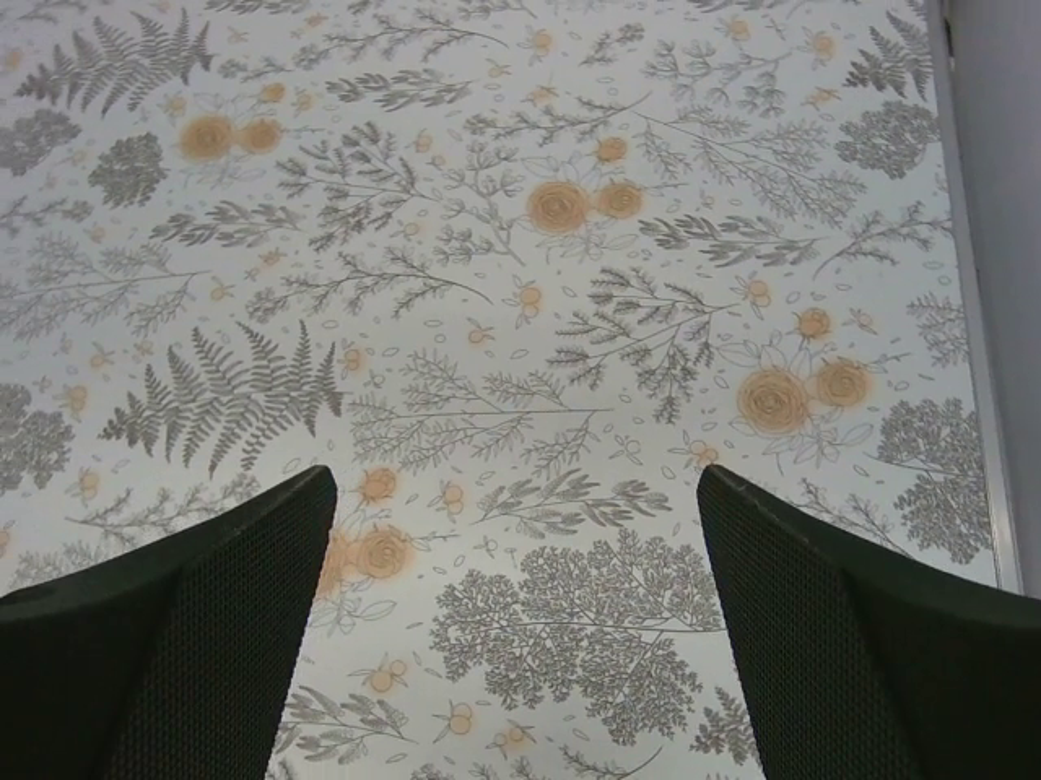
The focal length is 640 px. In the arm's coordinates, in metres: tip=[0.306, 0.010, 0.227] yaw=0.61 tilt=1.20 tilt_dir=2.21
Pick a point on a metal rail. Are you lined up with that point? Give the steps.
Metal rail: at (975, 325)
Going straight down, the gripper lands at: (554, 555)
Gap right in the picture ≈ 0.247 m
Gap up in the picture ≈ 0.129 m
Picture right, in the arm's axes = (cos(yaw), sin(yaw)) = (cos(0.61), sin(0.61)) = (0.820, 0.573)
Picture up, in the arm's axes = (-sin(yaw), cos(yaw)) = (-0.573, 0.820)
Move = gap right · picture right + gap up · picture up = 0.247 · (0.820, 0.573) + 0.129 · (-0.573, 0.820) = (0.129, 0.247) m
New position = tip + move = (0.306, 0.010) + (0.129, 0.247) = (0.435, 0.257) m
Length of the move = √(0.129² + 0.247²) = 0.279 m
Lined up (within 0.02 m)? 0.279 ≥ 0.02, so no
